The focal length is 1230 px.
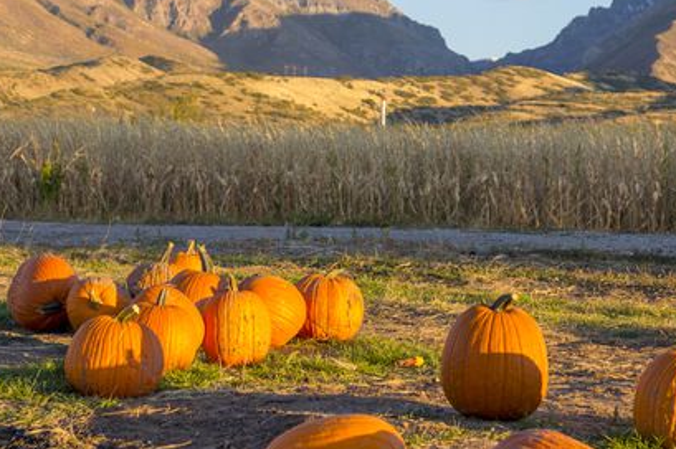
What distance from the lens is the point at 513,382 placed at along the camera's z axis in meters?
6.17

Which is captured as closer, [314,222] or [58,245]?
[58,245]

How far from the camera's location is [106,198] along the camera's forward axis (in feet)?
71.0

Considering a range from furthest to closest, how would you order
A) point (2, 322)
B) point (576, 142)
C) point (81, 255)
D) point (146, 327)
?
point (576, 142), point (81, 255), point (2, 322), point (146, 327)

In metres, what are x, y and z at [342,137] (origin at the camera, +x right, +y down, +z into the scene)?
(0.10, -1.53, 21.92)

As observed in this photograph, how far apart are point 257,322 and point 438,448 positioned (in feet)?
6.57

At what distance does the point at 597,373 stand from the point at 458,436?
6.34 ft

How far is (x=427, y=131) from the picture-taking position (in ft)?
70.7

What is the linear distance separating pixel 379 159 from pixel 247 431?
14671 mm

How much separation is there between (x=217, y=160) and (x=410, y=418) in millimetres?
15365

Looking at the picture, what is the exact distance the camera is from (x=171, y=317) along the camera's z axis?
23.4ft

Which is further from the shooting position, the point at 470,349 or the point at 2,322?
the point at 2,322

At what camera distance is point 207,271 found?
8.81m

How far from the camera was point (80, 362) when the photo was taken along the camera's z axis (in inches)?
262

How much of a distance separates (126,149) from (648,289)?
12.2m

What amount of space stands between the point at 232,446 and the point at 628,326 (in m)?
4.57

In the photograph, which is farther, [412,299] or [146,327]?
[412,299]

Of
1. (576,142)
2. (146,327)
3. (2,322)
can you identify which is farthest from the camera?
(576,142)

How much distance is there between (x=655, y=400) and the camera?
18.5ft

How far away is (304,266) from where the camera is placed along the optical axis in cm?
1354

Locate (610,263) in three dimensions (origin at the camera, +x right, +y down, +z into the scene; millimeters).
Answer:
(3153, 451, 14020)

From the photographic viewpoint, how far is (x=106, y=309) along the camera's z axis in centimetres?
806

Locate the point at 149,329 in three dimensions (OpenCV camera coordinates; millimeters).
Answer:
(-1015, 573, 6872)
